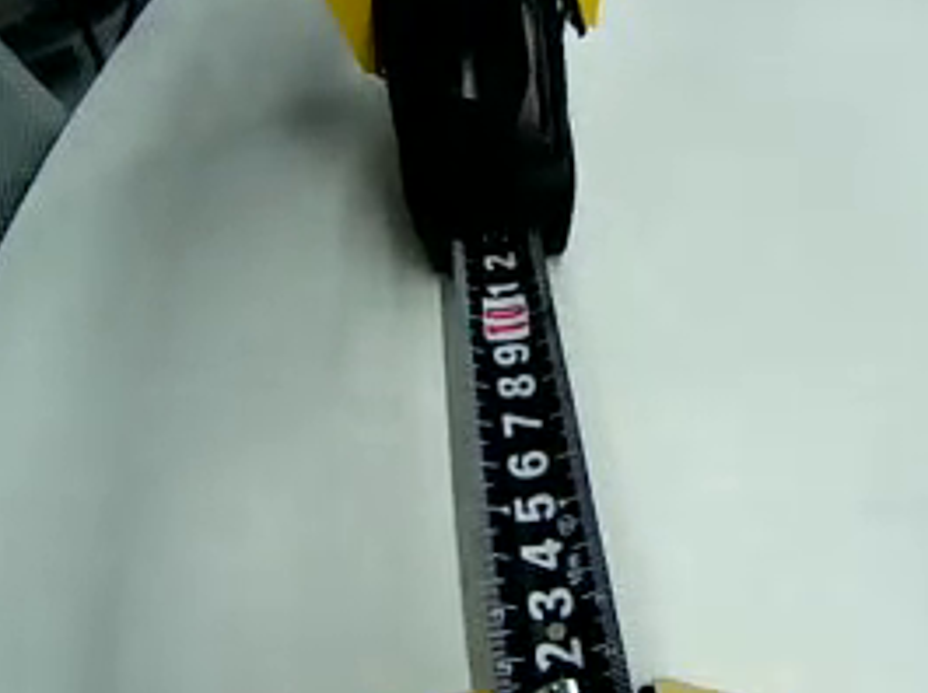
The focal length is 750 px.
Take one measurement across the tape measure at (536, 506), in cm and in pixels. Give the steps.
True size ≈ 2.2 cm
Edges: (480, 517), (590, 496)
Apparent size = √((590 − 480)² + (517 − 496)²) = 112 px
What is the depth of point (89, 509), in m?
0.158
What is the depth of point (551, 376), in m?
0.160
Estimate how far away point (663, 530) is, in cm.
15.2
